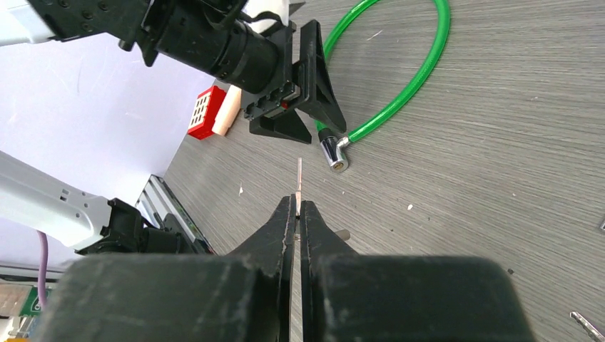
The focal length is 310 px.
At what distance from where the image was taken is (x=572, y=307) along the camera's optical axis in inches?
7.42

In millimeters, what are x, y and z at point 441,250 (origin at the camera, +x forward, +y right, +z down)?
(252, 112, 64)

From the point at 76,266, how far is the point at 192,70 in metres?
0.80

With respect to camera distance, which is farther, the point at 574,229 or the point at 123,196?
the point at 123,196

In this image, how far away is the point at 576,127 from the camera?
0.22m

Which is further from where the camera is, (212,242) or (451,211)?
(212,242)

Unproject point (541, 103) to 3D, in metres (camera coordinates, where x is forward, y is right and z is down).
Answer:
(0.240, 0.186, -0.054)

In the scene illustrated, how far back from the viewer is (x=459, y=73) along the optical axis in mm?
297

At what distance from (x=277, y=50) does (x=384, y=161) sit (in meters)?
0.15

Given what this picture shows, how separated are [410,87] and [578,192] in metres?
0.17

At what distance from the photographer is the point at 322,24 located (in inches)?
19.50

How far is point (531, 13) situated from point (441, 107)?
10.6 centimetres

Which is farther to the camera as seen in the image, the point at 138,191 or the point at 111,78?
the point at 138,191

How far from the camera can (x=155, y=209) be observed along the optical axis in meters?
0.68

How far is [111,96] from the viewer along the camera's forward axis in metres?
0.67

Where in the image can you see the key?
(299, 178)

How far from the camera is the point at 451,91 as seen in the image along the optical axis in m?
0.30

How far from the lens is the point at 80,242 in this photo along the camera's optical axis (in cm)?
40.8
